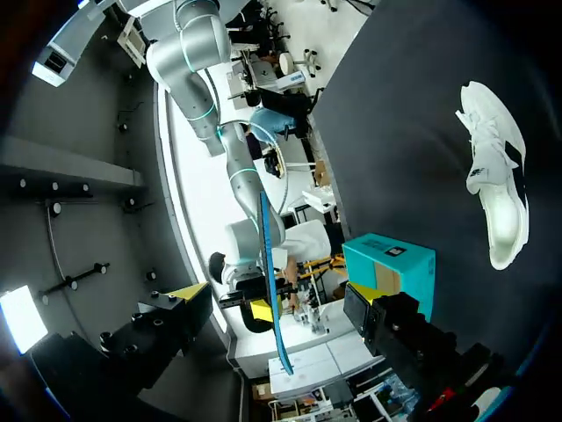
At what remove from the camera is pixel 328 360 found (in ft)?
7.35

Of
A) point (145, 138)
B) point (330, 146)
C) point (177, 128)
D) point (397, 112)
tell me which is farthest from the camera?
point (177, 128)

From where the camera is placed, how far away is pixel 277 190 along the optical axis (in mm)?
3099

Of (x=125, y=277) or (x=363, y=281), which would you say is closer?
(x=363, y=281)

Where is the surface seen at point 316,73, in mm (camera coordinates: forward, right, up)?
(1887, 492, 1878)

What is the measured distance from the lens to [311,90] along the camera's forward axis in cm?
224.7

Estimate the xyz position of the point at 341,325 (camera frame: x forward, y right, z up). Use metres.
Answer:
(2.747, 1.098, -1.952)

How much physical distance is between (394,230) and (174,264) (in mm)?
3207

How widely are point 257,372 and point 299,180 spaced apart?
3.85 m

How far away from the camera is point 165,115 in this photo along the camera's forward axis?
2626 mm

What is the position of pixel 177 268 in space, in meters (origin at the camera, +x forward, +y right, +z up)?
(2.760, -1.745, -0.910)

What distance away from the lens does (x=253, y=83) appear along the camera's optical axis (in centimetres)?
249.3

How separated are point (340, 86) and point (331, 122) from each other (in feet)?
0.66

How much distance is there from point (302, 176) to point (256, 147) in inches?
36.48

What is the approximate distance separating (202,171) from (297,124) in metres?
1.89

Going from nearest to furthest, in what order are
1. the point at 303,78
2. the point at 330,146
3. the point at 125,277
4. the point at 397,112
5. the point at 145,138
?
1. the point at 397,112
2. the point at 330,146
3. the point at 125,277
4. the point at 303,78
5. the point at 145,138

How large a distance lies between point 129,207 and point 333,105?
10.614 feet

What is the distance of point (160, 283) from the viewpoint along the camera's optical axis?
2.67 m

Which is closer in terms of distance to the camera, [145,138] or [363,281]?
[363,281]

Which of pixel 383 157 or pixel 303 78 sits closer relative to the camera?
pixel 383 157

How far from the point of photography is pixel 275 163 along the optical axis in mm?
2656

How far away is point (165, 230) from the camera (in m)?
2.71

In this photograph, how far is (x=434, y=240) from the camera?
0.36m
